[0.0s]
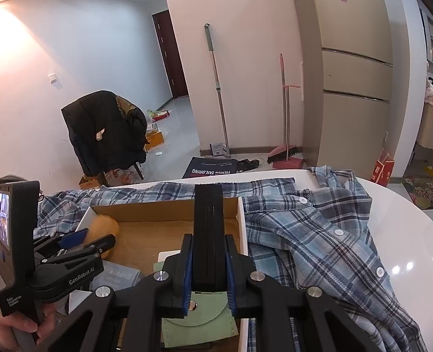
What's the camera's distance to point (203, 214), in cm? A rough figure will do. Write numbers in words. Twelve centimetres.
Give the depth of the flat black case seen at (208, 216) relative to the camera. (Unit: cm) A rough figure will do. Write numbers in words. Eleven centimetres.
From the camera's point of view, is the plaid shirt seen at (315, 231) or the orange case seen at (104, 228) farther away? The orange case.
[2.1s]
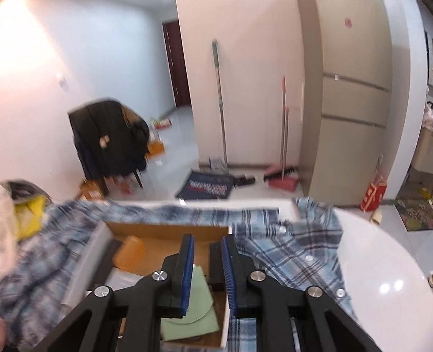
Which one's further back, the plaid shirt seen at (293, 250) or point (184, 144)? Point (184, 144).
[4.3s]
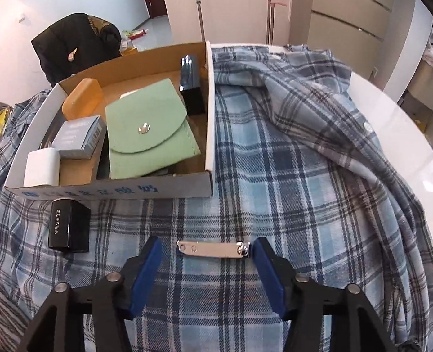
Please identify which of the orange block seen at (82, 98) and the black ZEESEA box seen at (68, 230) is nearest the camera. The black ZEESEA box.
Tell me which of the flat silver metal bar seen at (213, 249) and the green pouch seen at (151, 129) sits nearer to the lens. The flat silver metal bar.
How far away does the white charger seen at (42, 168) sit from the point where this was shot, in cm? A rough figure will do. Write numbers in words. Thirteen centimetres.
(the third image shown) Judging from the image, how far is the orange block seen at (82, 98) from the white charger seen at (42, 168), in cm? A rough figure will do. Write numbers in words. Ten centimetres.
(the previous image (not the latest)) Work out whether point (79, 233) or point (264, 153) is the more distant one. Point (264, 153).
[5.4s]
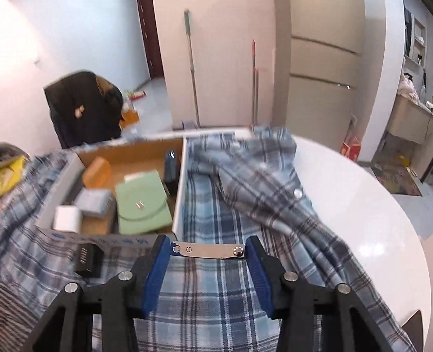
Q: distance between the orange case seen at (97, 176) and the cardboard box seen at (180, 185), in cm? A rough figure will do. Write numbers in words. Seventeen centimetres.
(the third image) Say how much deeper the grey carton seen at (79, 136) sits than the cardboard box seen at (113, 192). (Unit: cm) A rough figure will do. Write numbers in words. Three centimetres.
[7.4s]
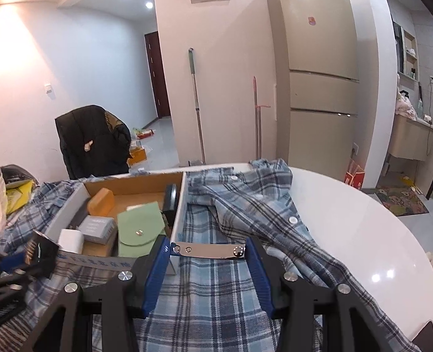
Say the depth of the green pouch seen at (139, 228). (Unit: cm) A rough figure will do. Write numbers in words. Twenty-five centimetres.
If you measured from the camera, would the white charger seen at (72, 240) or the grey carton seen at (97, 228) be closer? The white charger.
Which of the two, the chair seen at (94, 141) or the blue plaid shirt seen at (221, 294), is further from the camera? The chair.
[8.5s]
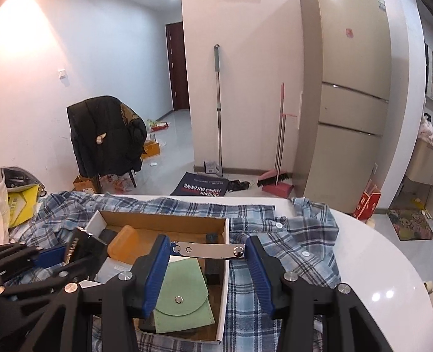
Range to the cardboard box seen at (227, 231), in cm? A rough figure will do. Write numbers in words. Twenty-six centimetres.
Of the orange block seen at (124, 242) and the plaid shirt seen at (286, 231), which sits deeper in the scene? The plaid shirt.
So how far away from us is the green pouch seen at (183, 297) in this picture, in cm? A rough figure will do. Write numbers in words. Nineteen centimetres.
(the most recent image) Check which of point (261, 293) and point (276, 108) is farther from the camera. Point (276, 108).
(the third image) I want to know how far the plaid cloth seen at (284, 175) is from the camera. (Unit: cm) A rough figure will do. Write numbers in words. Fifteen centimetres.
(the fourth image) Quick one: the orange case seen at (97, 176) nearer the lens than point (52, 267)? No.
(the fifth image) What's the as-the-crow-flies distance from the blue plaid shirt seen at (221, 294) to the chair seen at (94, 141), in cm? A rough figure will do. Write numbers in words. One hundred fifty-one centimetres.
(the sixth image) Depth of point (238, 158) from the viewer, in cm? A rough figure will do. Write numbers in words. One hundred seventy-five centimetres.
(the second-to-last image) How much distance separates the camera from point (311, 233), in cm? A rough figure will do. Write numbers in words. Twenty-five centimetres.
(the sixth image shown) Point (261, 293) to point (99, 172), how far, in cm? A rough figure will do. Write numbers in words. One hundred sixty-eight centimetres.
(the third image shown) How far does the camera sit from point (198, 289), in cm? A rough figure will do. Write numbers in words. Eleven centimetres.
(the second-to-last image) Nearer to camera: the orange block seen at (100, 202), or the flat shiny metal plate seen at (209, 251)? The flat shiny metal plate.
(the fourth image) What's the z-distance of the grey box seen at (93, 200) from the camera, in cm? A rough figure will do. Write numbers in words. Twenty-five centimetres.
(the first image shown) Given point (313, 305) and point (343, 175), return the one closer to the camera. Point (313, 305).
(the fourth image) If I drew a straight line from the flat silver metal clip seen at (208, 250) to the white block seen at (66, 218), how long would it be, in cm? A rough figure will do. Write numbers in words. Twenty-three centimetres.
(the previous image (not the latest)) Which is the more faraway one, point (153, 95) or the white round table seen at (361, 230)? Point (153, 95).
